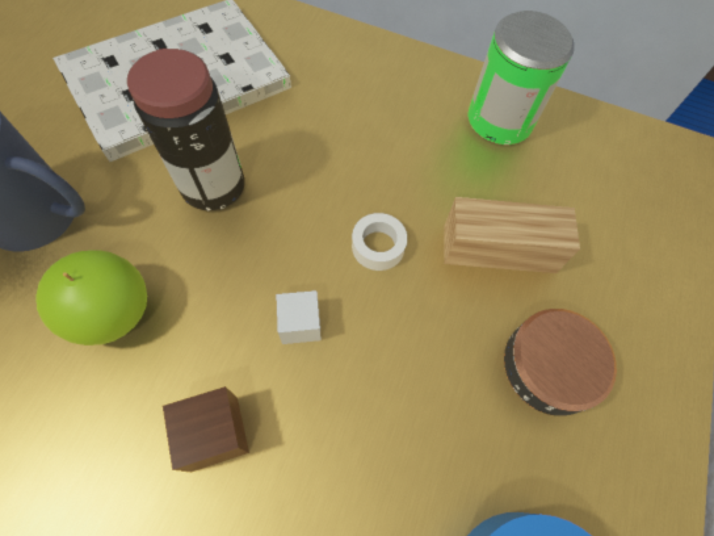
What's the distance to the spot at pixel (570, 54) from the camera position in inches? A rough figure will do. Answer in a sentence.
Looking through the camera, the spot at pixel (570, 54) is about 17 in away.
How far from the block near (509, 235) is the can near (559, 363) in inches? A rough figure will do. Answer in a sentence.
Taking depth into account, the can near (559, 363) and the block near (509, 235) are 4 in apart.
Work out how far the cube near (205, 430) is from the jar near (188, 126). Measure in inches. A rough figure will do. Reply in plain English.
Straight-line distance, the cube near (205, 430) to the jar near (188, 126): 9 in.
